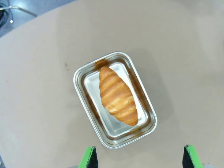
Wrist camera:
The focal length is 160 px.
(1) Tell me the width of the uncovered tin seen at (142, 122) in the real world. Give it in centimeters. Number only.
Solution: 14.1
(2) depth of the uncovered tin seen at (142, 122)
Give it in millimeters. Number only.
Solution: 383
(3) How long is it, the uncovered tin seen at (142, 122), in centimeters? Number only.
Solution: 20.3
